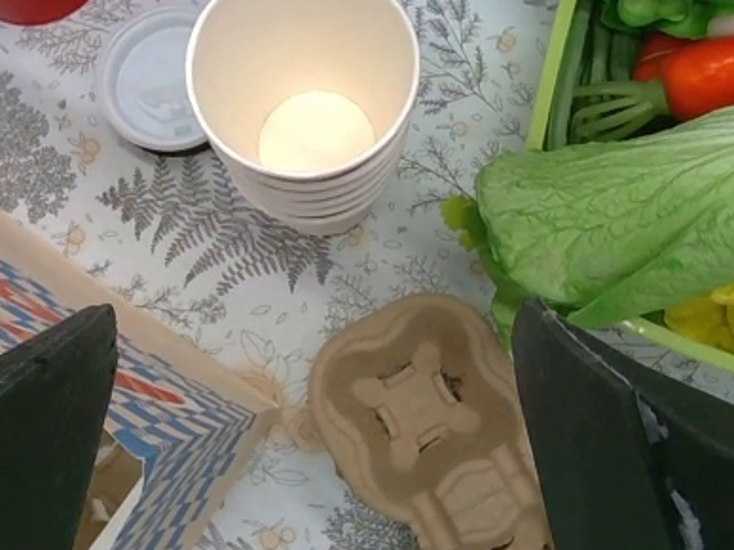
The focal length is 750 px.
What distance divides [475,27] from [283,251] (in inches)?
7.63

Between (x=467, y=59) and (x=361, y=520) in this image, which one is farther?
(x=467, y=59)

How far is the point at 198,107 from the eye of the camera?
0.27m

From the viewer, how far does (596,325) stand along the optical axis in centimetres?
33.4

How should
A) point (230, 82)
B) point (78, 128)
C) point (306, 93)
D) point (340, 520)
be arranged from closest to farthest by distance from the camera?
point (230, 82) < point (306, 93) < point (340, 520) < point (78, 128)

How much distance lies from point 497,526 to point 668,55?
26.6cm

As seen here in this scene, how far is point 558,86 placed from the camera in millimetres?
401

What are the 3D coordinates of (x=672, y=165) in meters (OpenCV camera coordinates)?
(0.130, -0.047, 0.323)

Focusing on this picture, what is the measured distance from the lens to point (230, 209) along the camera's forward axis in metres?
0.47

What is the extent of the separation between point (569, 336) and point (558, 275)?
0.21m

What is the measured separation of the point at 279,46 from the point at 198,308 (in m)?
0.19

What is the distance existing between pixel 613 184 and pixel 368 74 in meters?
0.12

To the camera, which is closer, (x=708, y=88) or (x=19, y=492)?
(x=19, y=492)

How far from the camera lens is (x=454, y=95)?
47.9 centimetres

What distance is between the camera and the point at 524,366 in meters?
0.15

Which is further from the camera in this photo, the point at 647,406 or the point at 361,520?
the point at 361,520

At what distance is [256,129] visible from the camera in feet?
1.20

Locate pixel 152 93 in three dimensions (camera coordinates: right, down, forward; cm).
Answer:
(-13.3, -11.2, 44.8)

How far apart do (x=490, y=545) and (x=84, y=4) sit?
42.4cm

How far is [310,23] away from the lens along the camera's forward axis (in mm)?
314

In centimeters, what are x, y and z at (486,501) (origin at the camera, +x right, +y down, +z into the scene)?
(5.9, 11.3, 38.4)

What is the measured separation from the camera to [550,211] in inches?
12.84

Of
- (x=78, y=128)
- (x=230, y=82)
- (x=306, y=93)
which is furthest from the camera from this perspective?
(x=78, y=128)
